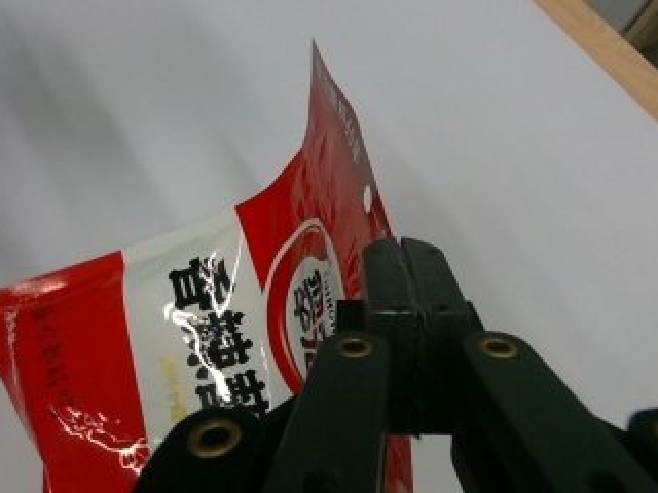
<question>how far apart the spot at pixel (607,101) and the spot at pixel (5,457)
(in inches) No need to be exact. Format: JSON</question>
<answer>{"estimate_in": 17}</answer>
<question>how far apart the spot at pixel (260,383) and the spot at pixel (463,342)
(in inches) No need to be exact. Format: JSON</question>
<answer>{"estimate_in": 6}</answer>
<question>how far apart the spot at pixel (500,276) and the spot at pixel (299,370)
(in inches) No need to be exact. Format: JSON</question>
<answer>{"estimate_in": 5}</answer>
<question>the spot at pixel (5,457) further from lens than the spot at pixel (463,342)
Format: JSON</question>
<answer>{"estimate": true}</answer>
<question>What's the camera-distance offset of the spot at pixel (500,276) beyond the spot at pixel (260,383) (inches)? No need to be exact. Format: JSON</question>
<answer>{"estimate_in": 2}</answer>
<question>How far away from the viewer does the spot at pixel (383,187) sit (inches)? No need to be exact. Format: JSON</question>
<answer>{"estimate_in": 11}</answer>
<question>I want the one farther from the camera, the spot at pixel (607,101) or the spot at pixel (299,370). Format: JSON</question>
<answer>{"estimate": "spot at pixel (607,101)"}</answer>
